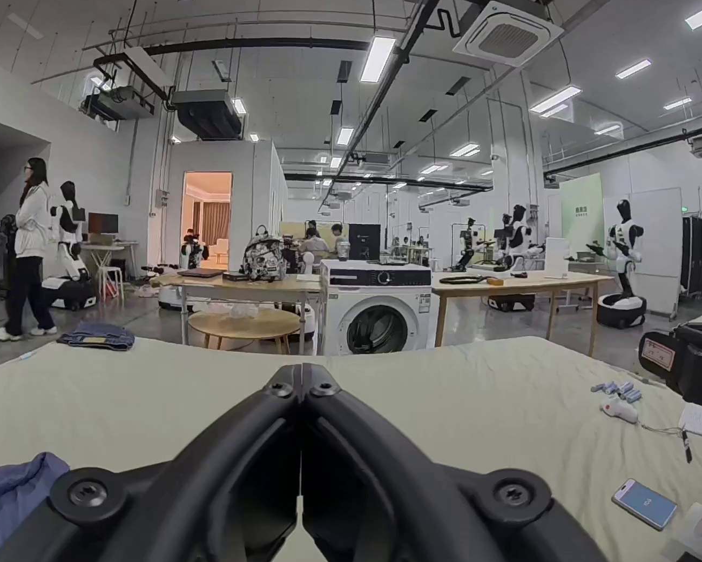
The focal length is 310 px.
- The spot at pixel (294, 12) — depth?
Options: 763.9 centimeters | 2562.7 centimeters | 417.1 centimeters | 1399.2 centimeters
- 417.1 centimeters
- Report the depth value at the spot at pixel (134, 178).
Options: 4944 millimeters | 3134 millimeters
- 4944 millimeters
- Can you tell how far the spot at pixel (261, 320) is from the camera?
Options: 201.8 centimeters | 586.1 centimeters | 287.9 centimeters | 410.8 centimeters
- 201.8 centimeters
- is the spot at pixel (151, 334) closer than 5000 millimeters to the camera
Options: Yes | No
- Yes
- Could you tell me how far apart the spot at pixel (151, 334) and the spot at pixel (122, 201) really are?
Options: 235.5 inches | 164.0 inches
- 164.0 inches
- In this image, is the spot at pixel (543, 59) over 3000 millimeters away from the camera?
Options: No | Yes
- Yes
